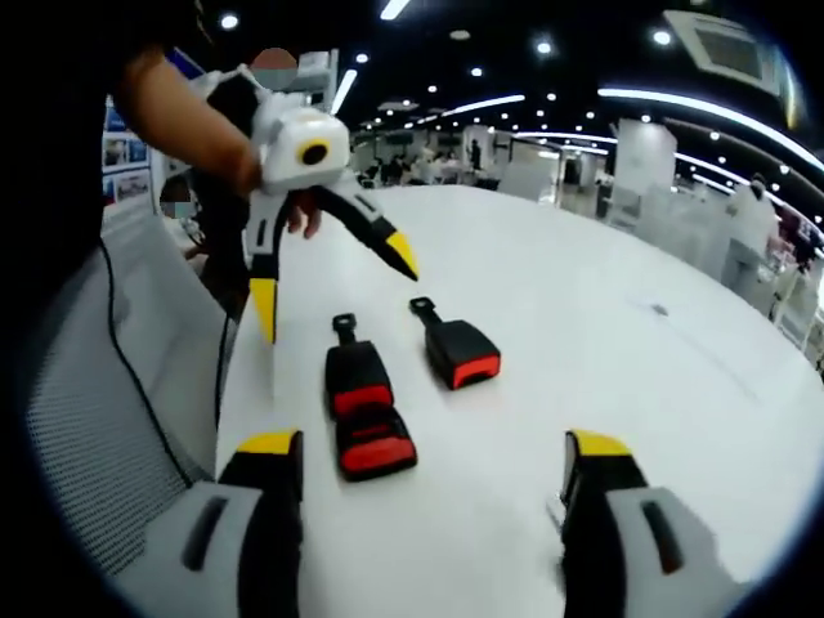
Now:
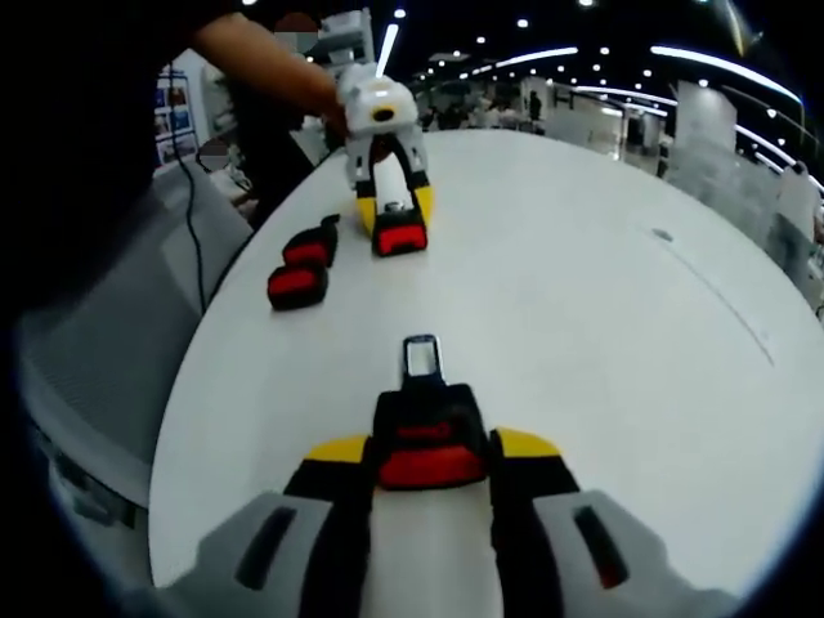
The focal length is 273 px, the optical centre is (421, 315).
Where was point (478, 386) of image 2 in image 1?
hidden
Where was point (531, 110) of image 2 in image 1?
[472, 159]
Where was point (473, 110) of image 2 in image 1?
[415, 160]
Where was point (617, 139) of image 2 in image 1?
[554, 181]
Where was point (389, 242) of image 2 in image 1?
[465, 371]
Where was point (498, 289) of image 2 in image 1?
[579, 410]
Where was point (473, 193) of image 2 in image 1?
[489, 281]
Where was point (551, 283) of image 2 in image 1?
[611, 392]
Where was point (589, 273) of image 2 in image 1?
[629, 371]
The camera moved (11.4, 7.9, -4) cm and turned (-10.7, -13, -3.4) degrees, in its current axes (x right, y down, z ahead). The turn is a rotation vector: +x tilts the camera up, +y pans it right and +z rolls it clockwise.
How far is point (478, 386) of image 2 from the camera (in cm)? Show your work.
In image 1: hidden, so can't triangulate
Depth by eye ~ 15.4 cm
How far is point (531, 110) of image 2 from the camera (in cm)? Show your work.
In image 1: (472, 159)
Lens distortion: too large to triangulate
Depth by eye ~ 392.7 cm
